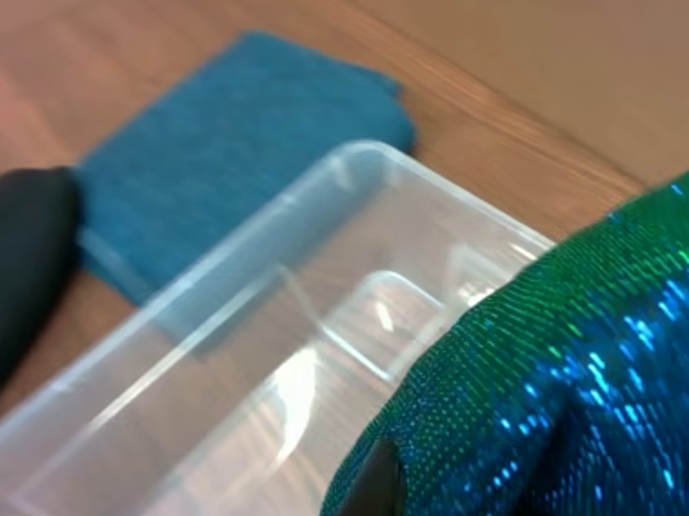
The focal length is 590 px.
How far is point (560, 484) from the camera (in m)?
0.069
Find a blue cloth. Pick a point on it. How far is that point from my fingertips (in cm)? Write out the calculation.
Where the fingertips would meet: at (431, 474), depth ≈ 9.5 cm
Blue cloth: at (217, 148), depth ≈ 50.7 cm
Ahead = object depth − fingertip depth = 50.7 − 9.5 = 41.2 cm
Right of the fingertips ≈ -18.6 cm
Down from the fingertips ≈ -12.9 cm
Straight-line distance = √(ahead² + right² + down²) = √(41.2² + (-18.6)² + (-12.9)²) = 47.0 cm
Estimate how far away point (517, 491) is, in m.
0.065
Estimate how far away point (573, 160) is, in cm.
56.2
